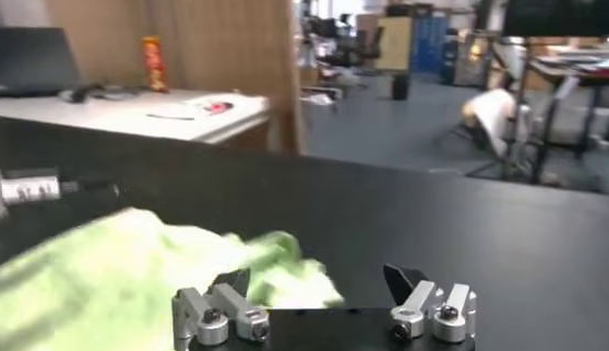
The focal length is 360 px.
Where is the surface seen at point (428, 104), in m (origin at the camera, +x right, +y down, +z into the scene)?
(1.616, -0.922, 4.737)

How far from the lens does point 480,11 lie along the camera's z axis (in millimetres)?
2643

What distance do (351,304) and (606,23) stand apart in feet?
12.621

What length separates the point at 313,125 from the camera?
3.980 m

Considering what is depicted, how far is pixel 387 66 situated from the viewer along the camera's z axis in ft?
22.778

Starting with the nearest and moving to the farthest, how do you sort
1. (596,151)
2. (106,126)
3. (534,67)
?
(106,126) < (534,67) < (596,151)

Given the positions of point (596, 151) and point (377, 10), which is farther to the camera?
point (377, 10)

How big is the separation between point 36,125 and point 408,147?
109.61 inches

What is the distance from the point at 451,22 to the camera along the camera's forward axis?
6.514 metres

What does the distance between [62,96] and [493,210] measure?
153.0cm

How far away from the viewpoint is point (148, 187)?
0.586 meters

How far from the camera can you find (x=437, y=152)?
307.9 cm

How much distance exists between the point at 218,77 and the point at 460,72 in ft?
16.837

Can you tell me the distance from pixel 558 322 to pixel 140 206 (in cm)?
51.6

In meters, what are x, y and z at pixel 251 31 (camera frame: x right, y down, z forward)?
(-0.219, -0.594, 1.504)

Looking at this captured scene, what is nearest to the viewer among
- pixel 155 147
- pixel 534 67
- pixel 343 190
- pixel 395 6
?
pixel 343 190

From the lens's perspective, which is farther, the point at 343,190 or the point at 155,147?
the point at 155,147

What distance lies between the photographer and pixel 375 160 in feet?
9.636

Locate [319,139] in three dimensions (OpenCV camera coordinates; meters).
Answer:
(0.142, -0.346, 3.517)

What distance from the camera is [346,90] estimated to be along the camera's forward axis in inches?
227.04

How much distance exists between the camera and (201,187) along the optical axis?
580mm

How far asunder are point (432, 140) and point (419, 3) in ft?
13.796

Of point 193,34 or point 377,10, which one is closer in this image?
point 193,34
